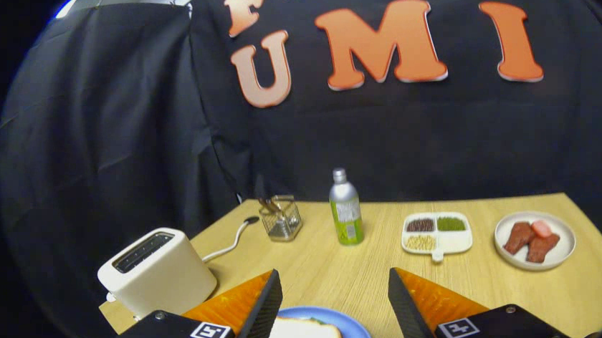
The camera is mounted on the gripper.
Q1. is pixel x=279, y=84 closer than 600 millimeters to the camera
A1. no

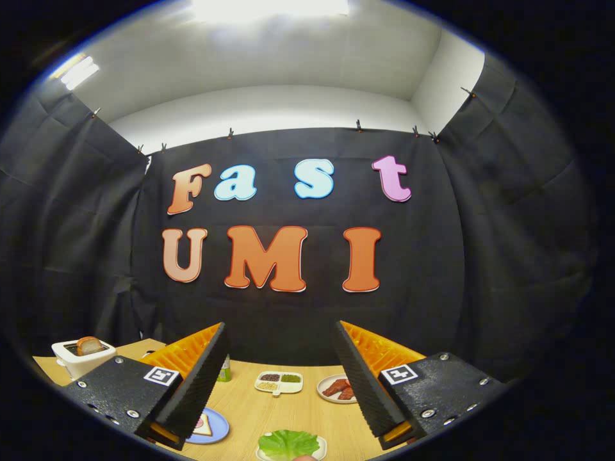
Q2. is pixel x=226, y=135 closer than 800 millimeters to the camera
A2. no

